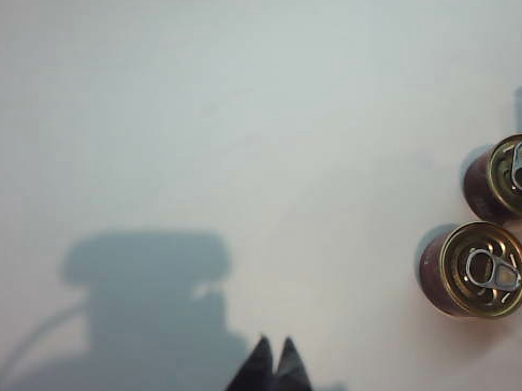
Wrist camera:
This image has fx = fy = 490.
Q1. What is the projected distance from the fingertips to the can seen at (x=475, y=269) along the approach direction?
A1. That'd be 0.148 metres.

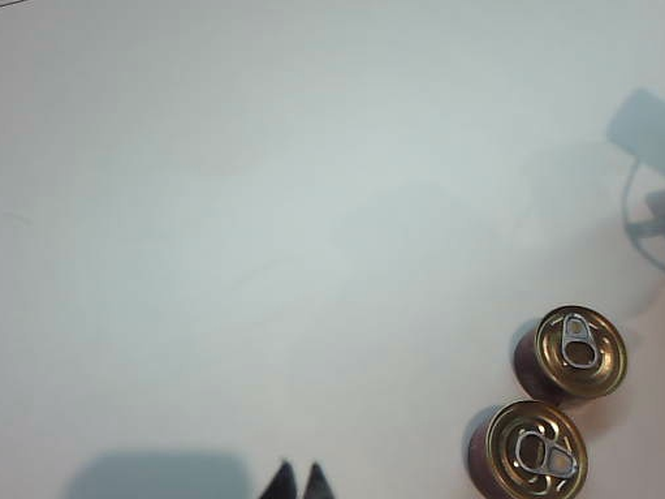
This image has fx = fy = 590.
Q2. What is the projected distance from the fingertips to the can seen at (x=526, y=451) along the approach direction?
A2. That'd be 0.154 metres.

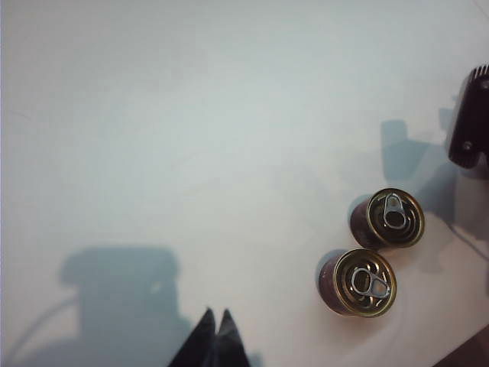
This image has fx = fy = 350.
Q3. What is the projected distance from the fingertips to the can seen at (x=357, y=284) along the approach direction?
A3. That'd be 0.142 metres.

